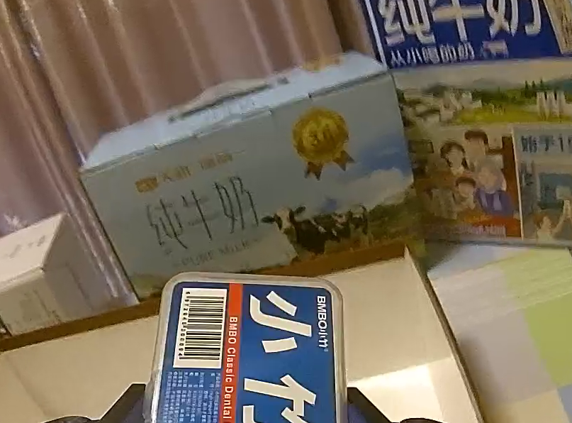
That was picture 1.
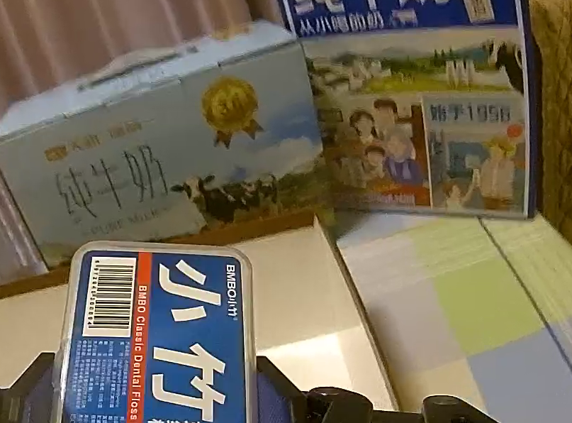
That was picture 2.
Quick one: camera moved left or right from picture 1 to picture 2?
Right
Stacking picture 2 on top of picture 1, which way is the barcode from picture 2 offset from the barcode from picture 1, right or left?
Left
